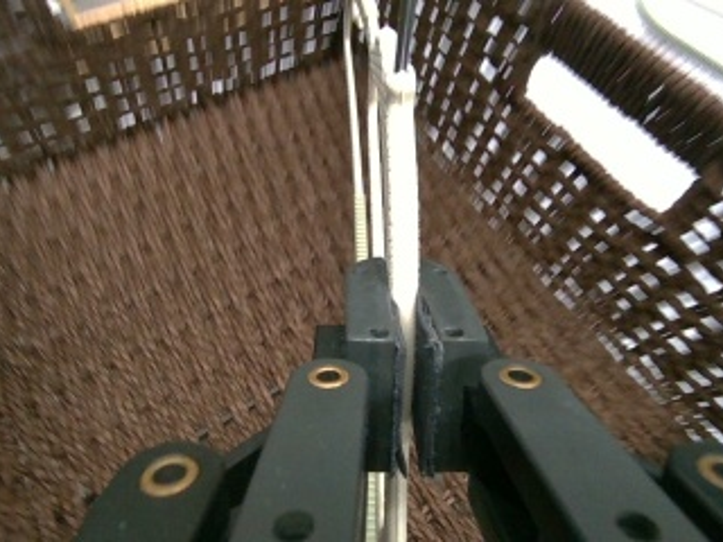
Checking: how far is the spot at (x=254, y=73) from my camera right now in centimeters? Use a full sentence. -> Looking through the camera, the spot at (x=254, y=73) is about 30.3 centimeters away.
What's the camera's distance to the spot at (x=224, y=165) in centimeters? Use a full sentence. -> Looking through the camera, the spot at (x=224, y=165) is about 27.8 centimeters away.
What depth does the camera see the spot at (x=175, y=310) at in centimeters? Use a full sentence. -> In this image, the depth of the spot at (x=175, y=310) is roughly 23.4 centimeters.
From the camera, how far is the spot at (x=450, y=25) in centimeters? Use a full sentence. -> In camera coordinates, the spot at (x=450, y=25) has a depth of 24.1 centimeters.
So how far away from us is the spot at (x=355, y=351) in this picture in centimeters? Use a full sentence. -> Seen from the camera, the spot at (x=355, y=351) lies at a depth of 7.9 centimeters.
Is the spot at (x=500, y=222) at less than 16 centimeters from the camera? -> no
Compute the depth of the spot at (x=563, y=355) in camera coordinates. I need it in centimeters. Use a full sentence. -> The spot at (x=563, y=355) appears at a camera distance of 23.3 centimeters.
How far do you reckon the spot at (x=175, y=310) is from the spot at (x=450, y=25) in centimeters? Use a full sentence. -> The straight-line distance between the spot at (x=175, y=310) and the spot at (x=450, y=25) is 19.3 centimeters.
